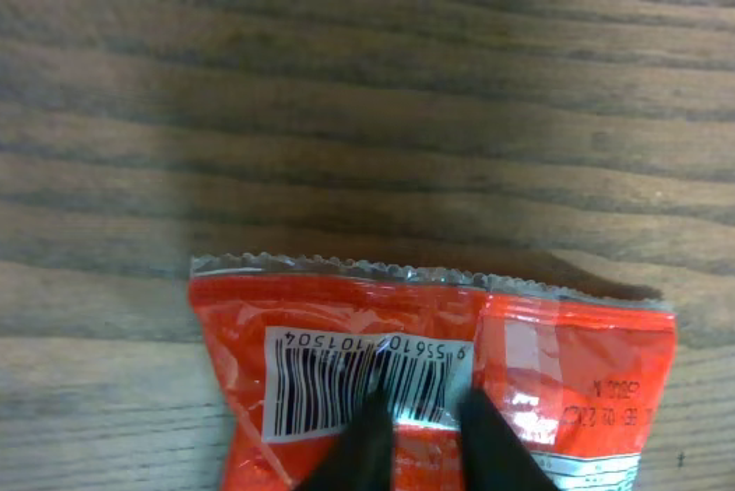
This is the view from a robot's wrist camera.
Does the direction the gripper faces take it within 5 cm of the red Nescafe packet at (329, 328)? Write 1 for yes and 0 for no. 1
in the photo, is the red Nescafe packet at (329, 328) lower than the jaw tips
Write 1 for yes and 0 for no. 0.
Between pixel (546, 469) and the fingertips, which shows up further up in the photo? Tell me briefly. In the photo, the fingertips appear further up.
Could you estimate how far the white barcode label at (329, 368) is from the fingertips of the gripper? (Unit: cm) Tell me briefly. The white barcode label at (329, 368) sits 2 cm from the gripper's fingertips.
